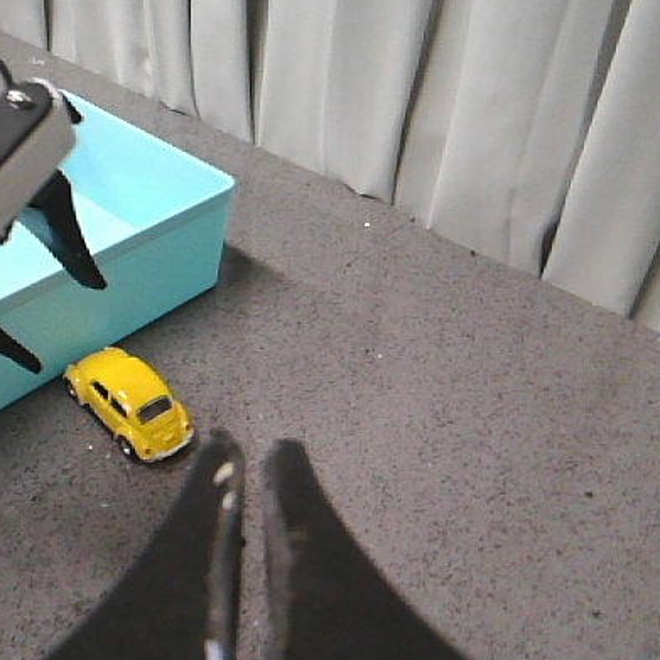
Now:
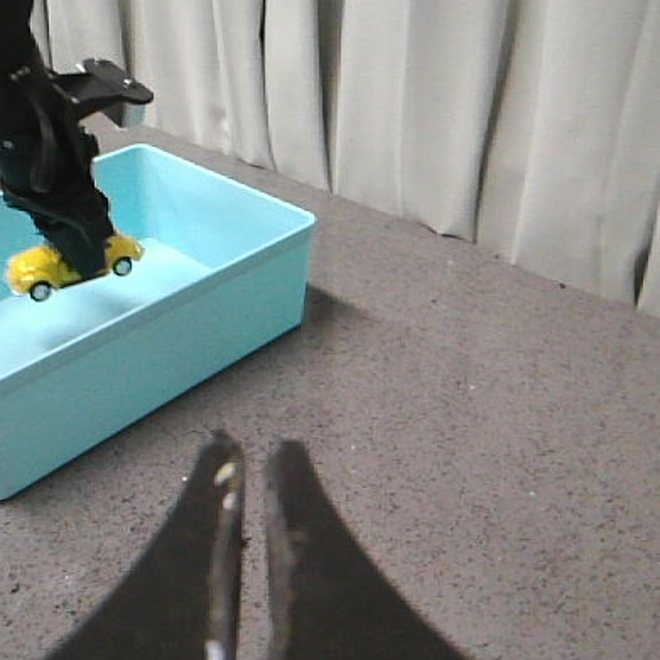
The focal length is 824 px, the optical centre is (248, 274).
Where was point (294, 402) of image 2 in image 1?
[205, 368]
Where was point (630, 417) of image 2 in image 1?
[527, 390]
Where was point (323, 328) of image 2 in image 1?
[237, 290]
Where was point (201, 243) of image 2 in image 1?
[120, 198]
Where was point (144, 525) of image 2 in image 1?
[46, 495]
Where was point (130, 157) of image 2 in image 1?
hidden
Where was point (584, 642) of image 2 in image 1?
[468, 613]
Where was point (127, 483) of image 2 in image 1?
[30, 451]
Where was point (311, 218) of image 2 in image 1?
[232, 181]
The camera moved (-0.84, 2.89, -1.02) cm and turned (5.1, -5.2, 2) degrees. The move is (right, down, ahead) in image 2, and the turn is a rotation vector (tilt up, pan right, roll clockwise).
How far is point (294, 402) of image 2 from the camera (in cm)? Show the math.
Same point in image 1: (205, 368)
Lens distortion: small
Corrected for the turn = (205, 368) rotated by (-5.1, 5.2, -2) degrees = (284, 443)
Disparity in y = 443 - 402 = 41 px
Pixels from centre = 443 - 274 = 169 px
Depth = (focal length × move down - pixels from centre × move ahead) / disparity = (824 × 2.89 - 169 × (-1.02)) / 41 = (2381.36 - (-172.38)) / 41 = 2553.74 / 41 = 62.3 cm
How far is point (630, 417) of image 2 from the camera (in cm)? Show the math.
Same point in image 1: (527, 390)
Lens distortion: small
Corrected for the turn = (527, 390) rotated by (-5.1, 5.2, -2) degrees = (624, 460)
Disparity in y = 460 - 417 = 43 px
Pixels from centre = 460 - 274 = 186 px
Depth = (focal length × move down - pixels from centre × move ahead) / disparity = (824 × 2.89 - 186 × (-1.02)) / 43 = (2381.36 - (-189.72)) / 43 = 2571.08 / 43 = 59.8 cm
